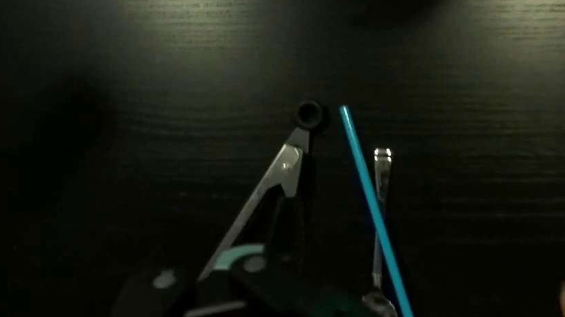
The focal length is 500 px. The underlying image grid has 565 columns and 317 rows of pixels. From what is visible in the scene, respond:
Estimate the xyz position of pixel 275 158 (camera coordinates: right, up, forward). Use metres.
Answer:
(-0.004, 0.000, 0.361)

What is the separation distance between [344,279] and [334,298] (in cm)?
28.8

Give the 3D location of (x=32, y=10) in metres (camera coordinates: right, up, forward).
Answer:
(-0.199, 0.119, 0.432)

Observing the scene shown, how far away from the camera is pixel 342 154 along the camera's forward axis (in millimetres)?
373

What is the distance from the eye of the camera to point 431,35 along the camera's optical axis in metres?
0.357

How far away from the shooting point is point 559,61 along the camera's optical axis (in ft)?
1.104

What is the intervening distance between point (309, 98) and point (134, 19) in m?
0.153

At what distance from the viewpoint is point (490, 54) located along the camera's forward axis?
0.347 m

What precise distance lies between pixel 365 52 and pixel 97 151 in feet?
0.744

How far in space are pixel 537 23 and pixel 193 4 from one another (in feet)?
0.840

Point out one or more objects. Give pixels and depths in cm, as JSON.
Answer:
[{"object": "metal spoon", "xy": [382, 176], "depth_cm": 36.2}, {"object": "blue pen", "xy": [377, 216], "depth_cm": 35.3}]

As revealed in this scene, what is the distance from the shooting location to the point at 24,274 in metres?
0.441

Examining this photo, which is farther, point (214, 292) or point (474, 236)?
point (474, 236)

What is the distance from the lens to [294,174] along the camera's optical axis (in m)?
0.360

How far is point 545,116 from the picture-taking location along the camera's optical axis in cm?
33.9

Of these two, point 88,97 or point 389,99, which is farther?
point 88,97

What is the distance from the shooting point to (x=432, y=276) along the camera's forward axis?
0.361 metres

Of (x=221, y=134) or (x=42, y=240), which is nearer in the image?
(x=221, y=134)
